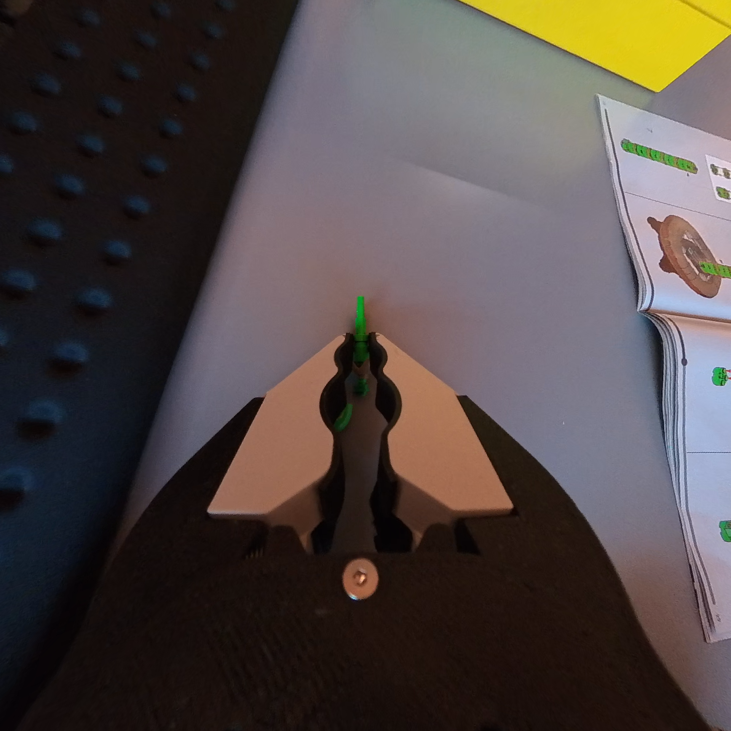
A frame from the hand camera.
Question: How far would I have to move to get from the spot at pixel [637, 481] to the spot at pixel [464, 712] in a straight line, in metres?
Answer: 0.208 metres.

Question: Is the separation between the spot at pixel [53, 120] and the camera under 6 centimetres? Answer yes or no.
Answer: No.

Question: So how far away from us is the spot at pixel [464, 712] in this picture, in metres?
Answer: 0.038 metres.

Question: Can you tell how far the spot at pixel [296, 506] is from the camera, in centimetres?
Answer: 6.6 centimetres.

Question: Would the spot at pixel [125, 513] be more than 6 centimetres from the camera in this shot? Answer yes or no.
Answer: Yes.

